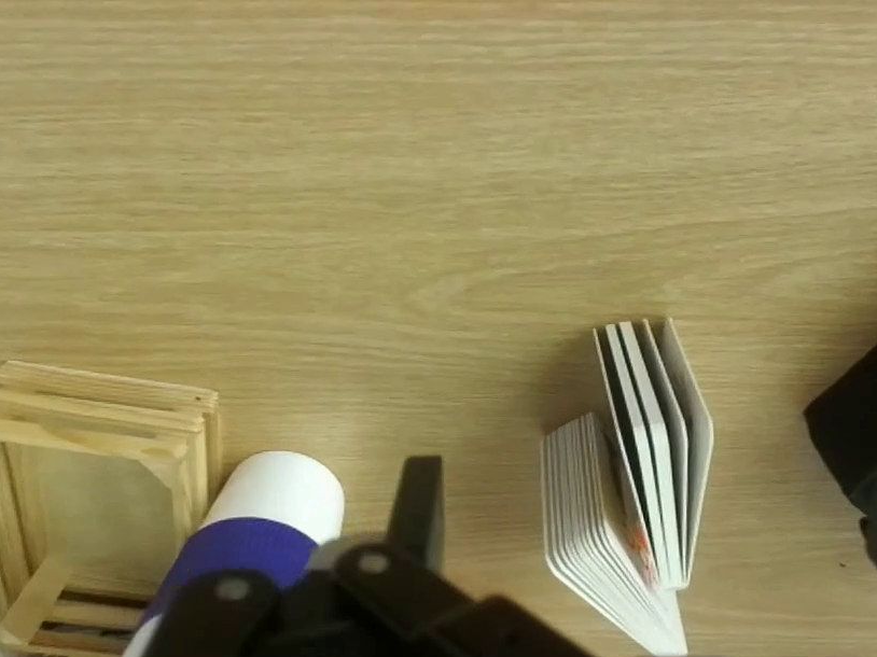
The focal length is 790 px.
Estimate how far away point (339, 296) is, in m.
0.393
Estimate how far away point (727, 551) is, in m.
0.489
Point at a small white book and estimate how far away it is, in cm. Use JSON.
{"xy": [627, 456], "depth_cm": 34.2}
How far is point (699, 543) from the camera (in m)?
0.486
